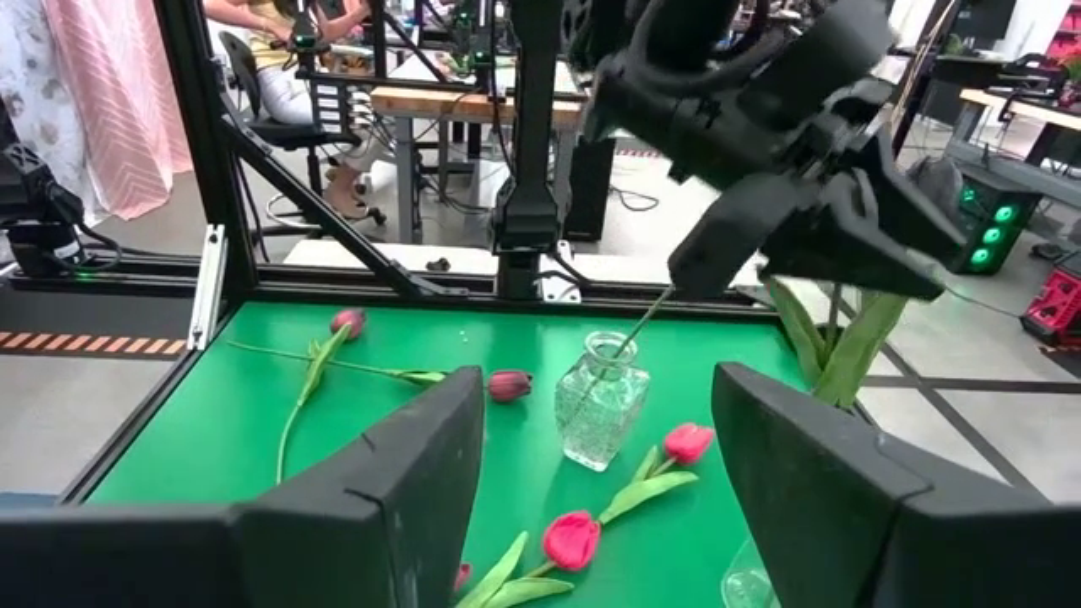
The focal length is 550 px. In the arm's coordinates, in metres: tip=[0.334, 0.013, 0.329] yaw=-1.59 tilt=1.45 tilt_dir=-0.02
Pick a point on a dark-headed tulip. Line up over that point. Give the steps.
Dark-headed tulip: at (848, 345)
Where the gripper would land: below the picture
Error right in the picture: about 0.188 m
Error up in the picture: about 0.198 m
Picture right, in the arm's axes = (cos(yaw), sin(yaw)) = (cos(-1.59), sin(-1.59)) = (-0.019, -1.000)
Picture up, in the arm's axes = (-sin(yaw), cos(yaw)) = (1.000, -0.019)
Move = error right * picture right + error up * picture up = 0.188 * (-0.019, -1.000) + 0.198 * (1.000, -0.019) = (0.194, -0.192) m
New position = tip + move = (0.334, 0.013) + (0.194, -0.192) = (0.528, -0.179) m
Length of the move = sqrt(0.194^2 + (-0.192)^2) = 0.273 m
Lined up already (within 0.02 m)? 0.273 >= 0.02, so no
